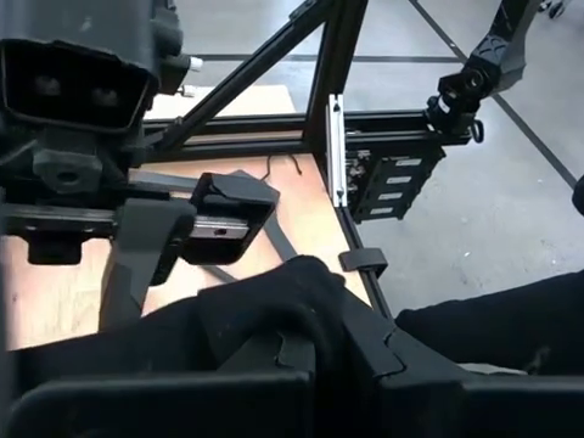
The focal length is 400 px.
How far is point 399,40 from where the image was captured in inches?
109.91

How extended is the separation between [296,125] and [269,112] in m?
0.060

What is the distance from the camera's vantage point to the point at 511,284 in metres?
1.589

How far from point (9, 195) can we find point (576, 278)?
0.979 metres

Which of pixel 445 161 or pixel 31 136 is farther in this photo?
pixel 445 161

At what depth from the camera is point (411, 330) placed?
79.7 cm

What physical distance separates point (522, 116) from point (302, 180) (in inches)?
91.53

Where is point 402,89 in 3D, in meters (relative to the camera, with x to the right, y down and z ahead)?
(0.658, -0.776, 2.389)

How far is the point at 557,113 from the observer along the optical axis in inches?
96.61

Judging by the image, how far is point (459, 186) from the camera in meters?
1.910

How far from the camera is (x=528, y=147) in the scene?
2195 mm

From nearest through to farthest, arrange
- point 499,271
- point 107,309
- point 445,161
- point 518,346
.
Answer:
point 107,309 < point 518,346 < point 499,271 < point 445,161

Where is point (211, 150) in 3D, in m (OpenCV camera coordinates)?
(-0.117, -0.099, 0.565)

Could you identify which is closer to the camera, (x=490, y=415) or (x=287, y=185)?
(x=490, y=415)

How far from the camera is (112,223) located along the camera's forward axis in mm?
162

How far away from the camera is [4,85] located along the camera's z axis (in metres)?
0.126

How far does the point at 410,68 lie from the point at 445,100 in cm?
214.3

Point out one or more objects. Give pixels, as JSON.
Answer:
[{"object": "cloth", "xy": [252, 318]}]
